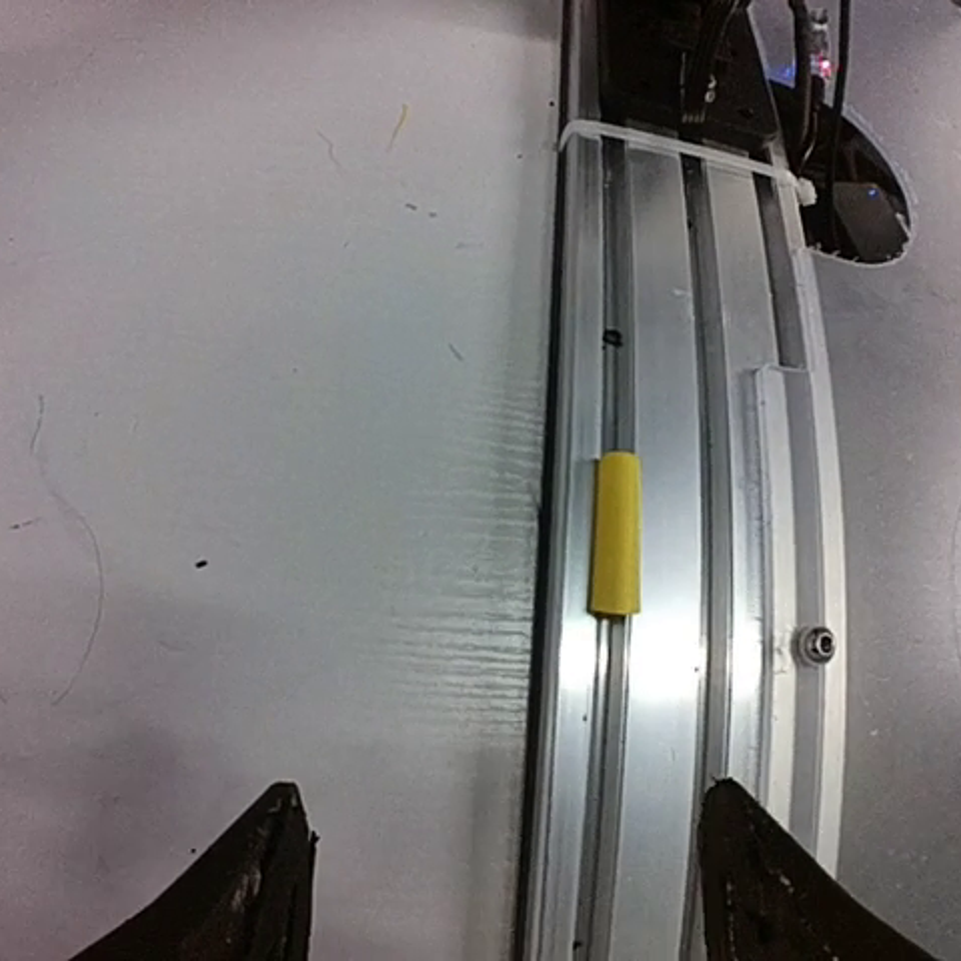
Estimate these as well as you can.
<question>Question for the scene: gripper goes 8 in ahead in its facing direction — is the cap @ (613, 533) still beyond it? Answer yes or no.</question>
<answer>No</answer>
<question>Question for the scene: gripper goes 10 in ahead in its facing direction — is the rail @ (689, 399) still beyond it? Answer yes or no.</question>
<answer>No</answer>
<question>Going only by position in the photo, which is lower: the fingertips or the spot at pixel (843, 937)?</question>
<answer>The spot at pixel (843, 937) is lower in the photo.</answer>
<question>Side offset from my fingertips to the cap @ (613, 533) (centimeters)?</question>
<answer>Roughly 2.5 cm to the right for the cap @ (613, 533).</answer>
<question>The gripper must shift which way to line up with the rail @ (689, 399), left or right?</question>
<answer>It's right for the rail @ (689, 399).</answer>
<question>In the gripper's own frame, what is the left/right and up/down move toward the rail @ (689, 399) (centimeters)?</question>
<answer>The in-plane displacement from the gripper axis to the rail @ (689, 399) amounts to 5.0 cm to the right and 2.2 cm up.</answer>
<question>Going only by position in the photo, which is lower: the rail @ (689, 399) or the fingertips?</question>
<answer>In the photo, the fingertips appear lower than the rail @ (689, 399).</answer>
